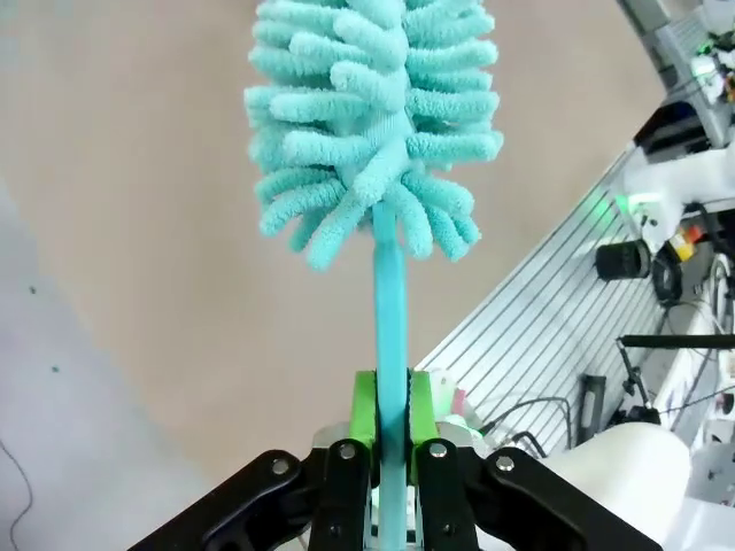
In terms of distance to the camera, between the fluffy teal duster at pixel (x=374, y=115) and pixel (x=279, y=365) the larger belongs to pixel (x=279, y=365).
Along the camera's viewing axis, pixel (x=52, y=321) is 78.2 cm out.
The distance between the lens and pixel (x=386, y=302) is 12.6 cm.
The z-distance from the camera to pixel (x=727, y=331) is 87.9 cm.
